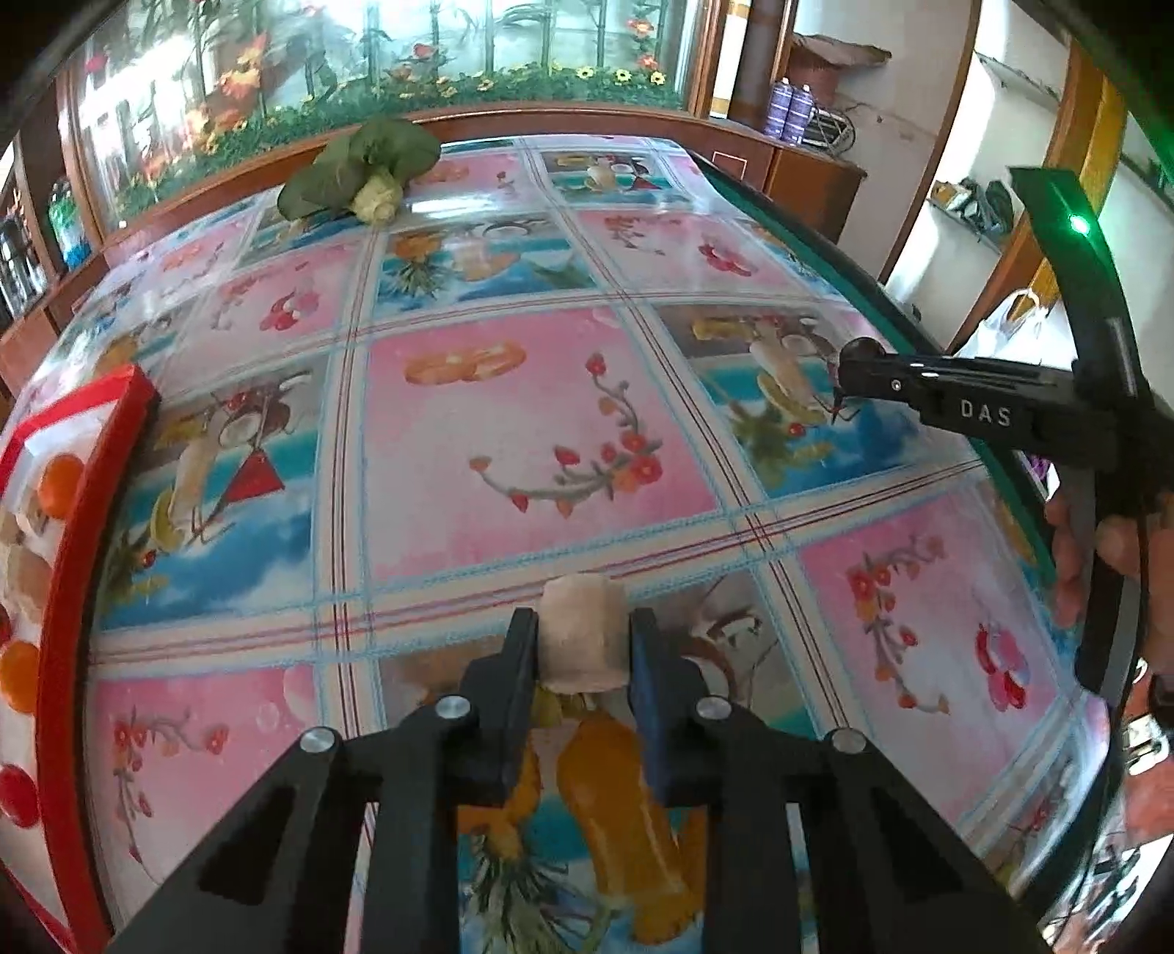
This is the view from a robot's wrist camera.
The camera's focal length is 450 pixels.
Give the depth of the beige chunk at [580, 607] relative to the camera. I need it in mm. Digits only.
107
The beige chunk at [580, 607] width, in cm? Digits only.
2
